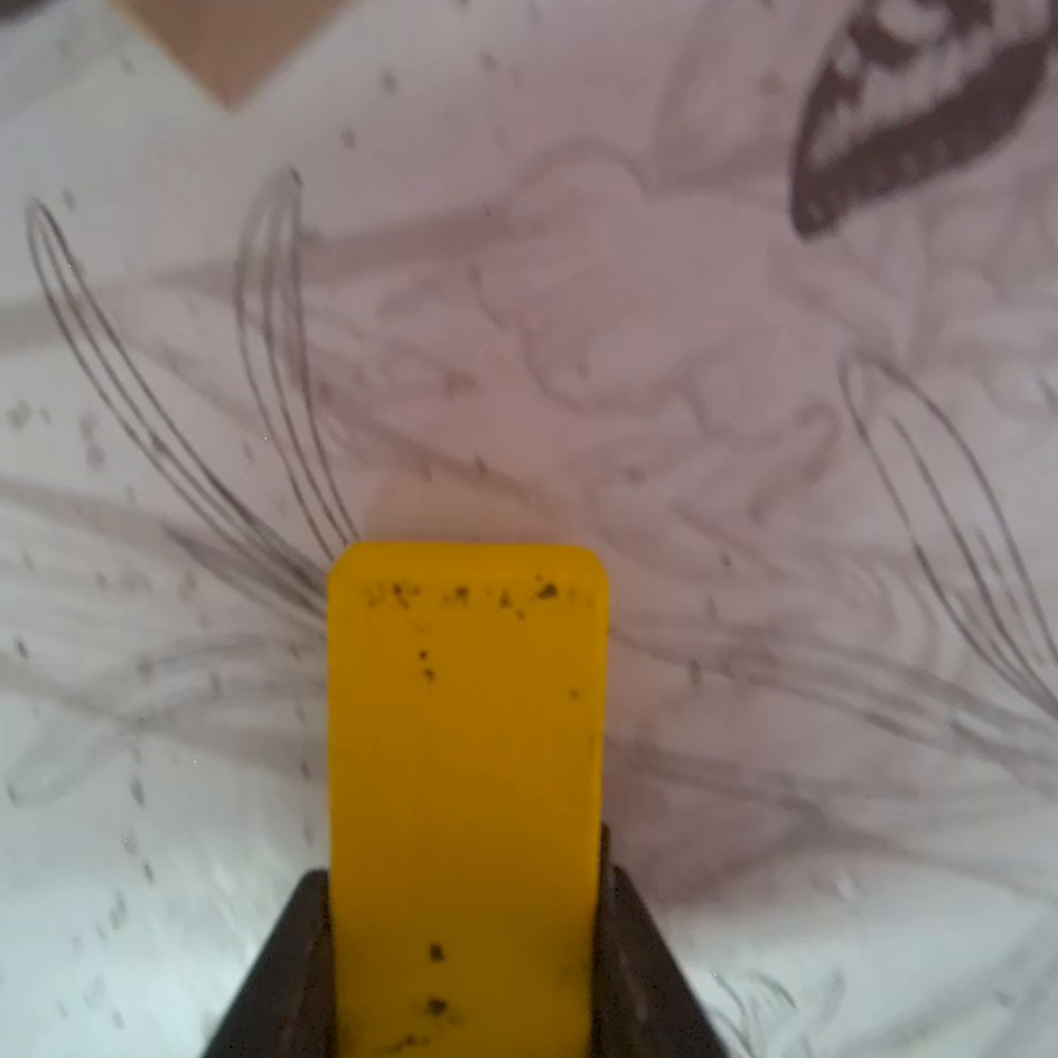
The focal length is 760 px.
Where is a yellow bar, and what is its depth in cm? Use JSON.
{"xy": [468, 630], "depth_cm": 8.1}
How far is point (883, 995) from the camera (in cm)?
10.4
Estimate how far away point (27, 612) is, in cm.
9.9
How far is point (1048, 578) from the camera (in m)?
0.095
